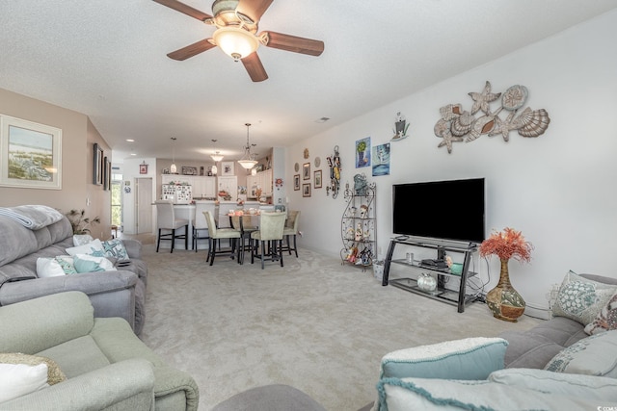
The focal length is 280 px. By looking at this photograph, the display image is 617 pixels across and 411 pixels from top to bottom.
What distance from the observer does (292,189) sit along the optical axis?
7.32m

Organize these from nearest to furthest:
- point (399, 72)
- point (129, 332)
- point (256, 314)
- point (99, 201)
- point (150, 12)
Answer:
point (129, 332)
point (150, 12)
point (256, 314)
point (399, 72)
point (99, 201)

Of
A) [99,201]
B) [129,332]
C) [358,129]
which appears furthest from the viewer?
[99,201]

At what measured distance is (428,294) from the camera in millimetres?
3342

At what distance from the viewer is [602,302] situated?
1.54 m

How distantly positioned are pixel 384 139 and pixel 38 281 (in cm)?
426

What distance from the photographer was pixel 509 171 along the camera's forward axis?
2.99 m

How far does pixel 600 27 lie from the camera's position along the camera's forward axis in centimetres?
239

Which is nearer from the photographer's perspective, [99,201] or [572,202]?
[572,202]

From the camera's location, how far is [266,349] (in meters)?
2.10

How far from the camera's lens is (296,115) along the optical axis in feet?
16.1

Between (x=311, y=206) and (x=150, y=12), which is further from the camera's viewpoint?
(x=311, y=206)

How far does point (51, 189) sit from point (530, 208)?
640 cm

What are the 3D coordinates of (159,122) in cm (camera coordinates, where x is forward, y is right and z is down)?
(532, -280, -156)

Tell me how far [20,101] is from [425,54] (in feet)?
17.6

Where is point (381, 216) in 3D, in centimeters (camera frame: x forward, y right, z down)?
(460, 118, 17)

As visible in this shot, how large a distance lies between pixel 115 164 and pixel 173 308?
1014 centimetres

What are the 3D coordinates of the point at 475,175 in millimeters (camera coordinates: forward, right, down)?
(3287, 1941, -347)

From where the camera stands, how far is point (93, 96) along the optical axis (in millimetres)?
4023

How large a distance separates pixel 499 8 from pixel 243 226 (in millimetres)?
4526

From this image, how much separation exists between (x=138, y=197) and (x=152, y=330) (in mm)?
8579

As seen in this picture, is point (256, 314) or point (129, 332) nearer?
point (129, 332)

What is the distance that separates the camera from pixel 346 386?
1668 mm
